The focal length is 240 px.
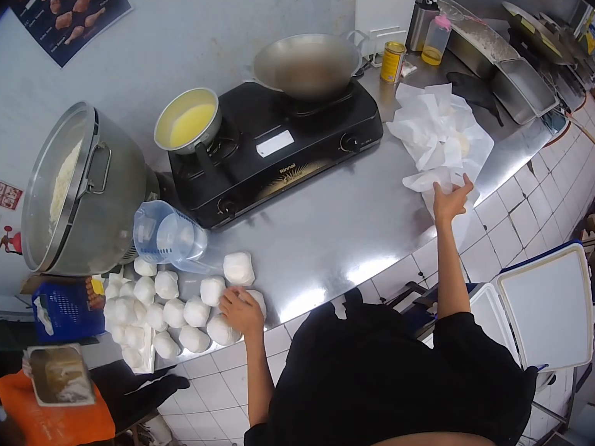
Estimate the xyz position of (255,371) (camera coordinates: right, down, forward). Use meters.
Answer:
(-0.088, 0.303, 0.412)

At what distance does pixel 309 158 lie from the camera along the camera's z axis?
0.566 m

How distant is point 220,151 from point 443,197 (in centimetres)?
56.3

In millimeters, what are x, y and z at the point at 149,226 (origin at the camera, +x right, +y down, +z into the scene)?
(-436, 11, 602)

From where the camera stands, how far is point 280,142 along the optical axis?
1.820ft

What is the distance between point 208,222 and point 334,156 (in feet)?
1.222

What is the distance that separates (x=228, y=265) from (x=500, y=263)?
63.60 inches

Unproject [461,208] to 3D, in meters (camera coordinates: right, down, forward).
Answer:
(0.381, -0.033, 0.456)

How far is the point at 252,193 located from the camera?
1.891ft

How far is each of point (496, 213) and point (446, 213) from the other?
1.293 metres

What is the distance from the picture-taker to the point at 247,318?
0.491 metres

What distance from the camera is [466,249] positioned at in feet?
4.066

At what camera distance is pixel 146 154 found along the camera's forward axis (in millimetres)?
801

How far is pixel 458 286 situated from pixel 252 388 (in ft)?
1.477

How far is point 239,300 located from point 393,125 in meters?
0.612

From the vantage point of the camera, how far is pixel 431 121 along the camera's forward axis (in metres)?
0.532

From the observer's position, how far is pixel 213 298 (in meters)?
0.552

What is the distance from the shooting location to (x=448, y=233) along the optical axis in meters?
0.423
